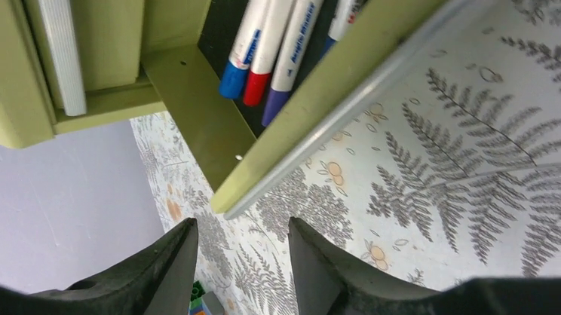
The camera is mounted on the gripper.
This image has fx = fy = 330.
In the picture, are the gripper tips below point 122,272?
No
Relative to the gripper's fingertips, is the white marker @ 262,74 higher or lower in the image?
Higher
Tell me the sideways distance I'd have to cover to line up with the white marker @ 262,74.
1.2 cm to the right
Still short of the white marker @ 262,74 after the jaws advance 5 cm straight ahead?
Yes
